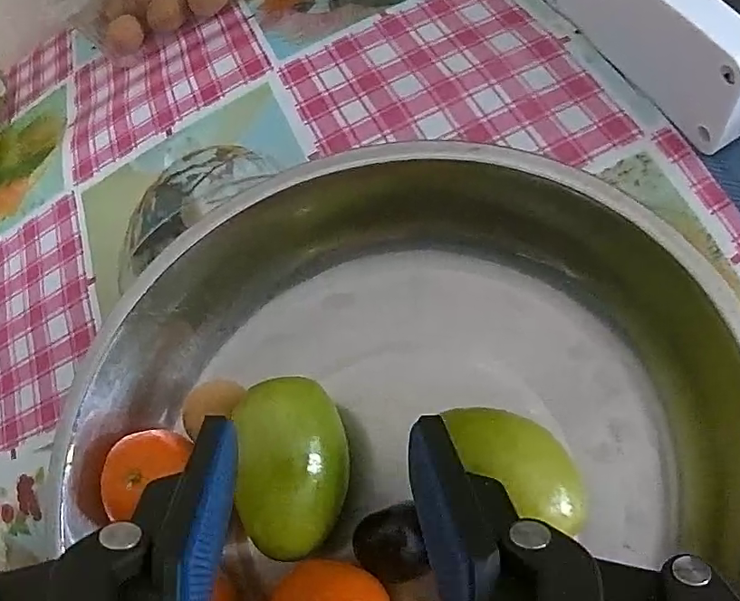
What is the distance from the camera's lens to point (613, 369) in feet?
0.540

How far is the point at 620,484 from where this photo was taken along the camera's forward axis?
15.3 cm

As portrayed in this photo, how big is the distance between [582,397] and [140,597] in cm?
14.1

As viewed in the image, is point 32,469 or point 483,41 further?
point 483,41

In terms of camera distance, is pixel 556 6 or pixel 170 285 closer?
pixel 170 285

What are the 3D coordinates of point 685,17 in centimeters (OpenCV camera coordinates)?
(11.6, -10.0, 15.8)

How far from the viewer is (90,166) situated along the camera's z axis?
26.2 centimetres

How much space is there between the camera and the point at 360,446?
179 mm

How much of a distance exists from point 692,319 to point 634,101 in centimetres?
10.8

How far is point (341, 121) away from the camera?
23.2cm

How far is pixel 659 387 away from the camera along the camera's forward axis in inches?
6.12

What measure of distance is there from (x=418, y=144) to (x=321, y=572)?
0.136m

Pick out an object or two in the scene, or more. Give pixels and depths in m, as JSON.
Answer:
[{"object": "dark plum", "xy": [391, 541], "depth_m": 0.143}, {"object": "green fruit", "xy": [521, 464], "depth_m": 0.133}]

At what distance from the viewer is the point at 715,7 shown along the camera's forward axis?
0.519ft

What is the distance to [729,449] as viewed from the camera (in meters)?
0.132

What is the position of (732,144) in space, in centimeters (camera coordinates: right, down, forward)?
(15.0, -6.2, 18.6)

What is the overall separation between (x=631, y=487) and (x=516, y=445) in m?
0.050
